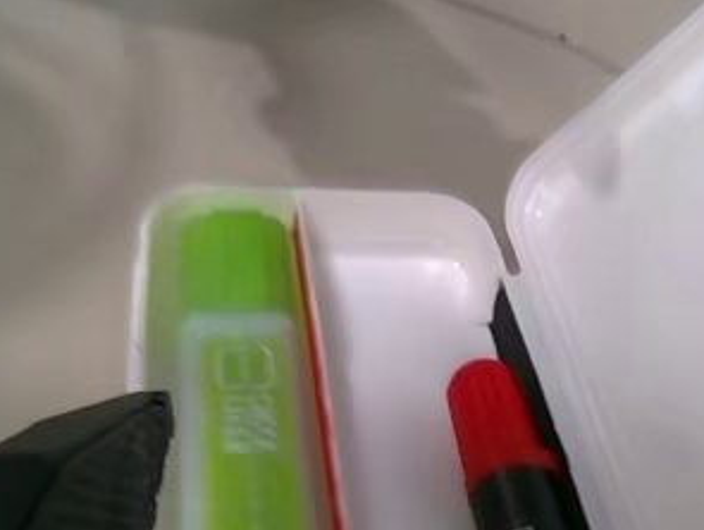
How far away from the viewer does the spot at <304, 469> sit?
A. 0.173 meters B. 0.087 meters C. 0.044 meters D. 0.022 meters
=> A.
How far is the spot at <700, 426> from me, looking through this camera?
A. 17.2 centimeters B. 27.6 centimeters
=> A.
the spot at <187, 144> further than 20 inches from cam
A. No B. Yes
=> A.
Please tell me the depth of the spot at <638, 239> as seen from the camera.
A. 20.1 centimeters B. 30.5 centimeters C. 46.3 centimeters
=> A.
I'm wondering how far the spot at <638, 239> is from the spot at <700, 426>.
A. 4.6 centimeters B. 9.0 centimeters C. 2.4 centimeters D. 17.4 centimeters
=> A.
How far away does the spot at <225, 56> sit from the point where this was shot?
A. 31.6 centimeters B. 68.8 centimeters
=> A.
